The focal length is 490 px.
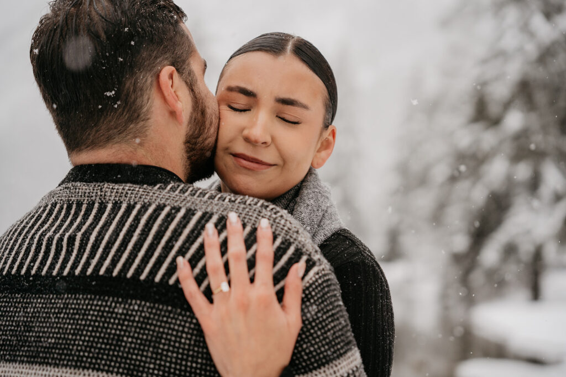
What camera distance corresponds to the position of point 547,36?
37.9 ft

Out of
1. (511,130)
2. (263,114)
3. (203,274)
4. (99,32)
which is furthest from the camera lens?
(511,130)

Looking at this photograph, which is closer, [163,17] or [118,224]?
[118,224]

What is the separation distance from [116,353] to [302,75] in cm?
166

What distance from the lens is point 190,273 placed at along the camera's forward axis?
4.65ft

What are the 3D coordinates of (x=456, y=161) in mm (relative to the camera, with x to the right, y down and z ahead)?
(4833, -755, 13656)

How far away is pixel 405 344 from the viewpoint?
13742 millimetres

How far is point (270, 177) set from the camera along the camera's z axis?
8.45 feet

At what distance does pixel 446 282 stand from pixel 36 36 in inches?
530

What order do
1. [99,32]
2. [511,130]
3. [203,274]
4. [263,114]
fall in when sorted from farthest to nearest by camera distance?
[511,130] > [263,114] > [99,32] > [203,274]

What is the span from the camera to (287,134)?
2504 millimetres

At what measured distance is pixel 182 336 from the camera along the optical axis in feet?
4.61

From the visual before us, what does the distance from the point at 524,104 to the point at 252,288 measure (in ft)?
41.3

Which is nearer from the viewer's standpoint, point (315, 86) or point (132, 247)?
point (132, 247)

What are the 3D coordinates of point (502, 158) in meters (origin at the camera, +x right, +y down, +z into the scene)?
(5.65, -0.77, 12.59)

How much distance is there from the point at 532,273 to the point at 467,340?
2436 mm

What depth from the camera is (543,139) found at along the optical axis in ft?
39.1

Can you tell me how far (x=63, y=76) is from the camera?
1.75 m

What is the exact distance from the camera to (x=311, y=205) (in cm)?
254

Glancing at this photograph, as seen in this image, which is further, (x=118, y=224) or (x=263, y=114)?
(x=263, y=114)

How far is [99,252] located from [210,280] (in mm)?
352

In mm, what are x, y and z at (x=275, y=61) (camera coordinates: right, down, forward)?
(-38, -653, 2516)

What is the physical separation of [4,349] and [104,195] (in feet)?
1.85
